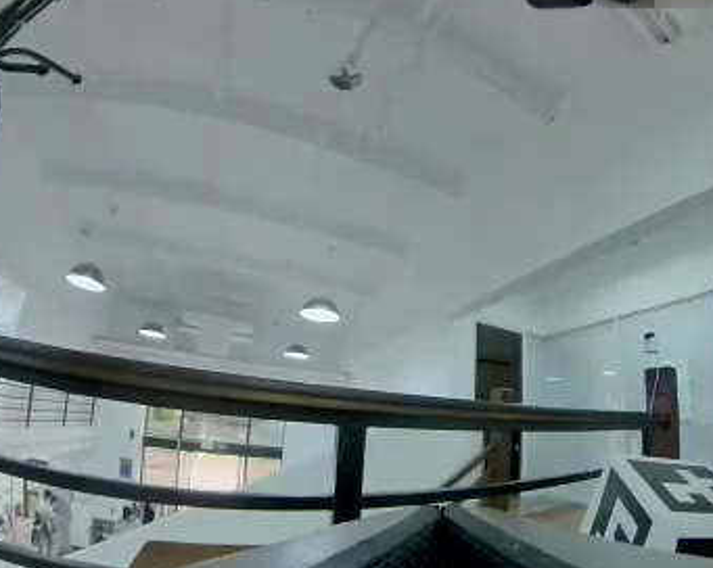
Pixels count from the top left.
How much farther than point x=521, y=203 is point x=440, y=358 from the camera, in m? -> 1.23 meters.
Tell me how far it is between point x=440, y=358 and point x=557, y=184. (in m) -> 2.86 meters.
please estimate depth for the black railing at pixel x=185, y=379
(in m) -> 0.57 meters.
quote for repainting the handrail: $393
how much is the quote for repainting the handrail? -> $393
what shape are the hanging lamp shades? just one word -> dome
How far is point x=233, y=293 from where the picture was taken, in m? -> 7.79 meters.
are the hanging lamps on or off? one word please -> on
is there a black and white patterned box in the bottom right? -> yes, there is
